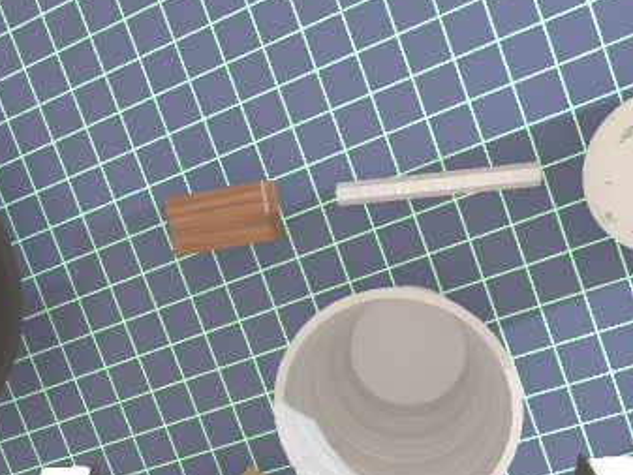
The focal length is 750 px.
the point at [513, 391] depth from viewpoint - 22 cm
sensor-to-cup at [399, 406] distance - 31 cm
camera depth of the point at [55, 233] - 33 cm
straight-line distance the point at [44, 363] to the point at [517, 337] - 21 cm
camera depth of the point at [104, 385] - 33 cm
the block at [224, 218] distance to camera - 30 cm
